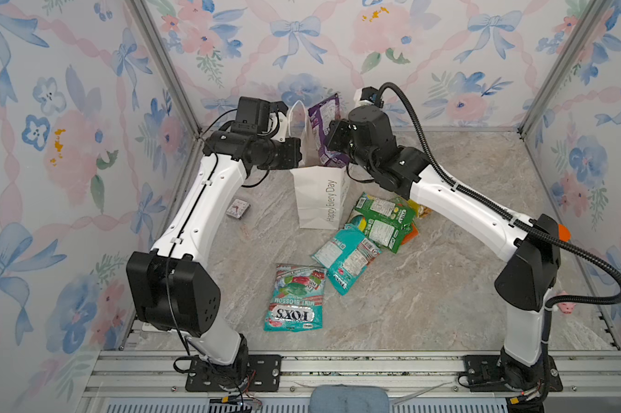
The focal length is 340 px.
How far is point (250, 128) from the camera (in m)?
0.625
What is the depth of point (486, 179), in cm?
109.9
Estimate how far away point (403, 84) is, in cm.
112.6
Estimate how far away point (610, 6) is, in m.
0.883
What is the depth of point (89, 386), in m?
0.744
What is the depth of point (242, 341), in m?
0.673
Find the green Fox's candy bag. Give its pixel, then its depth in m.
(387, 221), 0.946 m
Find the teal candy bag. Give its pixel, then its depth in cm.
(349, 255), 89.6 cm
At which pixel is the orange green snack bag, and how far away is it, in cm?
(414, 233), 96.0 cm
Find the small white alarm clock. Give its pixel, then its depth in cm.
(239, 208), 99.8 cm
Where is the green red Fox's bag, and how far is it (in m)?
(297, 303), 0.831 m
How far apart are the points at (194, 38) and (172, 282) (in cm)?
75.8
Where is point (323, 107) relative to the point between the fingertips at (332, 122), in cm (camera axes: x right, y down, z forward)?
-2.2, -4.3, 3.8
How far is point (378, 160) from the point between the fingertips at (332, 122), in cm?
22.5
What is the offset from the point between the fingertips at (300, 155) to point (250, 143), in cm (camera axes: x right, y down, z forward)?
-5.4, -1.3, -25.0
